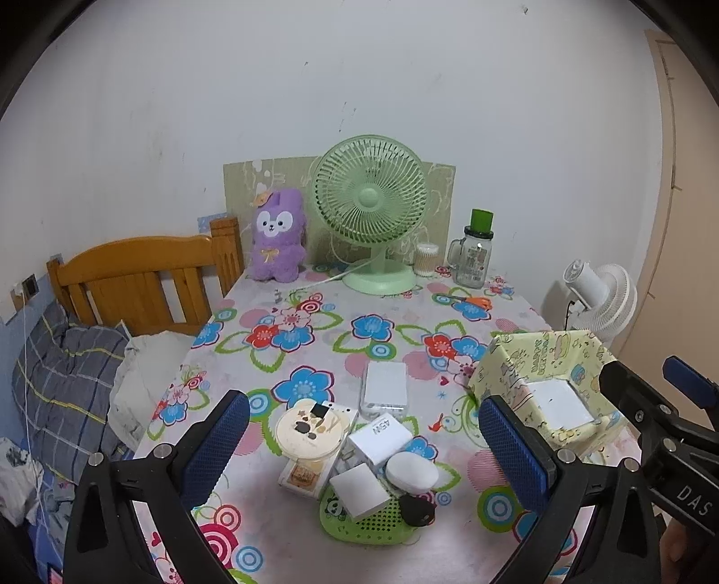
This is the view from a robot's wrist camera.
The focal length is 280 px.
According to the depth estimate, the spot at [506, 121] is 536 mm from the camera.
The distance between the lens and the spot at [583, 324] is 675 mm.
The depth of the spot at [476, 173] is 623 mm.
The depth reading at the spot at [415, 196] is 449 mm.
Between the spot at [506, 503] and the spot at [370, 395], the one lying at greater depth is the spot at [370, 395].
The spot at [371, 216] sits 465 mm from the camera.
